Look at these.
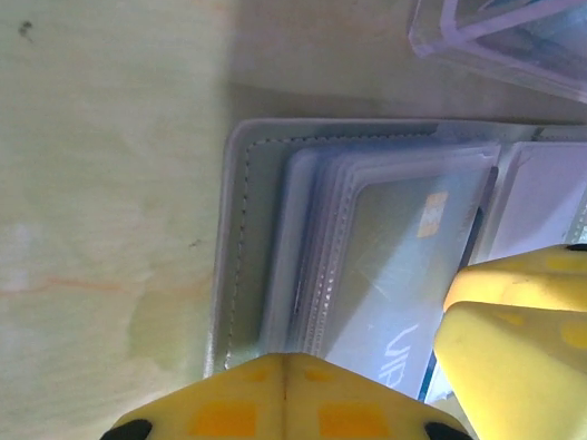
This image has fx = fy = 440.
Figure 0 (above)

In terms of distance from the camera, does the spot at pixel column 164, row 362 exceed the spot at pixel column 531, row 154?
no
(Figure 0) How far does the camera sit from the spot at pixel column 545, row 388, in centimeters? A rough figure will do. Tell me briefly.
Close to 8 cm.
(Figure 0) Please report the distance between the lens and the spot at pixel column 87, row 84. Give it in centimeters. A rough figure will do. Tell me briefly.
Approximately 6 cm.
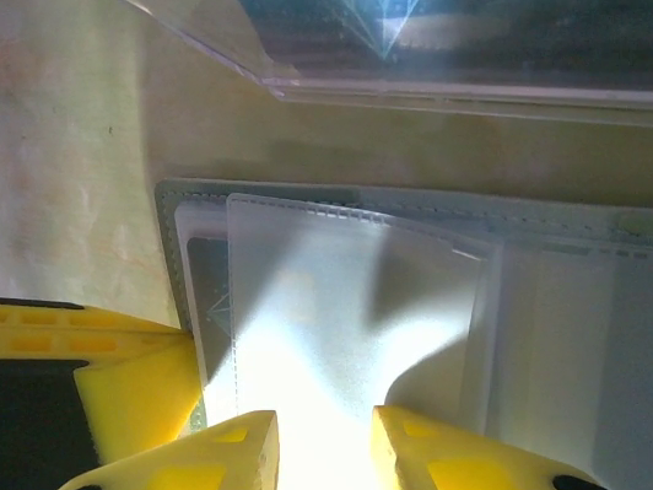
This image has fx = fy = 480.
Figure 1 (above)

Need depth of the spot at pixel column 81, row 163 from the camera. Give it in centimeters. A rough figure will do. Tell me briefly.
About 14 cm from the camera.
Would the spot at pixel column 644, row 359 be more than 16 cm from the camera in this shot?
no
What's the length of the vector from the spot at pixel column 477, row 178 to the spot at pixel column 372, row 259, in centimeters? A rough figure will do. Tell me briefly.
It comes to 2 cm.
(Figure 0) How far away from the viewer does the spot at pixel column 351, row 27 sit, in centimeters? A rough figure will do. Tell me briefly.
That's 8 cm.
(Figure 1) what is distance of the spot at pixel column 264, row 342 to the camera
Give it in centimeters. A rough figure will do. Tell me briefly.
11 cm from the camera.
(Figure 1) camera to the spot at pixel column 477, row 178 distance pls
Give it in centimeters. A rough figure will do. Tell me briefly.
I'd say 8 cm.
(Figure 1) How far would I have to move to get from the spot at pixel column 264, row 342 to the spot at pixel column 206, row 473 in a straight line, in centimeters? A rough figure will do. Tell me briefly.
It's about 4 cm.
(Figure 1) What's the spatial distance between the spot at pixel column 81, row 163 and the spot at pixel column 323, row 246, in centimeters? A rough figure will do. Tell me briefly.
Looks like 9 cm.
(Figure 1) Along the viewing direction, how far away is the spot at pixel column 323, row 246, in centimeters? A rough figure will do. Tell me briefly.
The camera is 9 cm from the spot at pixel column 323, row 246.
